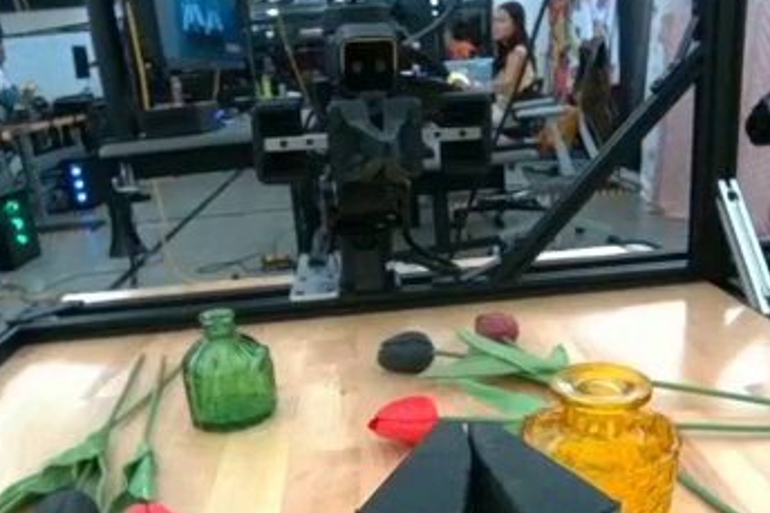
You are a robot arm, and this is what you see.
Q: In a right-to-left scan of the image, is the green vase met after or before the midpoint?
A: after
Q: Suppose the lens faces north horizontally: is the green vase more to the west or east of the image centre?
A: west
